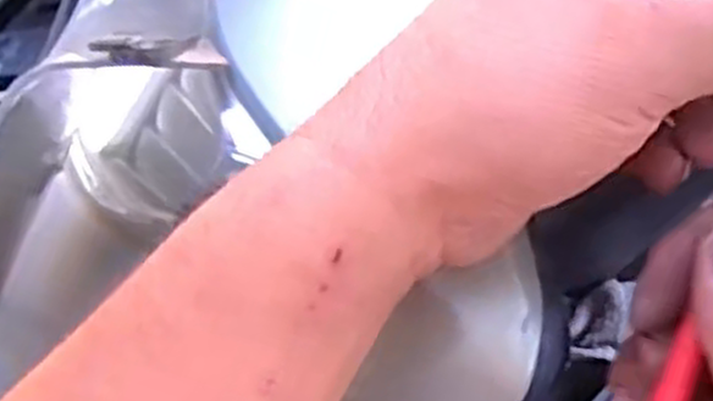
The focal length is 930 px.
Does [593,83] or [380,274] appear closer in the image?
[593,83]

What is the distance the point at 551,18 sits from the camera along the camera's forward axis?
0.21 meters

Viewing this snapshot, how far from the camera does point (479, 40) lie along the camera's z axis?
0.717 ft

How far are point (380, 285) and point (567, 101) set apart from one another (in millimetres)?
69

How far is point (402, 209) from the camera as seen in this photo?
228 mm

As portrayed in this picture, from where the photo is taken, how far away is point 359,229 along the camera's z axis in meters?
0.23

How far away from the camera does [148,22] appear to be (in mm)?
391

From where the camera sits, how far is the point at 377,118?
22.4cm

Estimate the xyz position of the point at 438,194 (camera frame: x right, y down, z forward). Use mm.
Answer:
(21, -1, 228)

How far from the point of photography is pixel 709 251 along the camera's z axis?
0.24 metres

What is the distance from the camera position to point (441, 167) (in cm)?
22.2

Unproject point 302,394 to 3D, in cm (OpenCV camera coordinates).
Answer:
(-1.4, 5.2, 24.9)

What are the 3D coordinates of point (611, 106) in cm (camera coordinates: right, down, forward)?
(6.0, -2.2, 21.6)

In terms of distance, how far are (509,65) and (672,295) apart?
0.279 ft

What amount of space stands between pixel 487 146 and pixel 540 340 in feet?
0.27

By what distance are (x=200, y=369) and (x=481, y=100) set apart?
0.10 m

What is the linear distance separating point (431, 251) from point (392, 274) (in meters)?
0.01

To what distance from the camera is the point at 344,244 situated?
230 mm

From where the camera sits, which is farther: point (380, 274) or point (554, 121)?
point (380, 274)

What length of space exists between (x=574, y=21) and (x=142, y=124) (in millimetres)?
250
